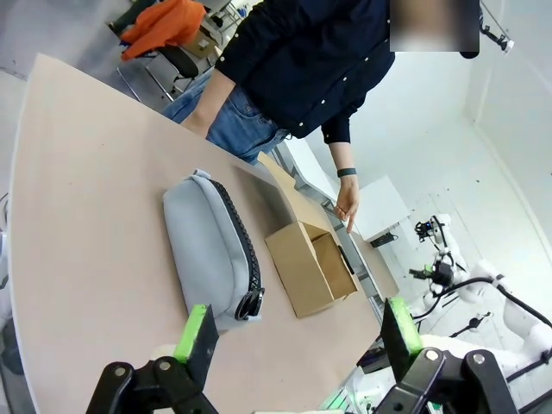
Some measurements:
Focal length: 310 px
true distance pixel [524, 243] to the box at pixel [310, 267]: 3.51 m
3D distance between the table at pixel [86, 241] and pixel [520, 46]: 2.75 m
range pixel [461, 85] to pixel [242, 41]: 2.91 m
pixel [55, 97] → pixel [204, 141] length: 0.37 m
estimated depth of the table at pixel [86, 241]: 0.29 m
